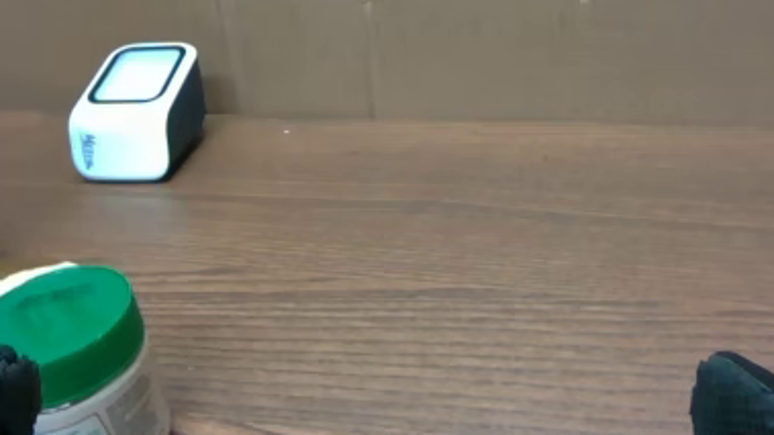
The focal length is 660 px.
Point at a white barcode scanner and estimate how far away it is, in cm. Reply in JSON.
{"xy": [141, 109], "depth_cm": 55.1}
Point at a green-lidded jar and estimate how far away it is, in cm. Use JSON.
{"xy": [68, 319], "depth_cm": 27.5}
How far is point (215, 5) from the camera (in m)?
0.654
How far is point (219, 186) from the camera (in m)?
0.553
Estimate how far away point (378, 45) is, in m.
0.629
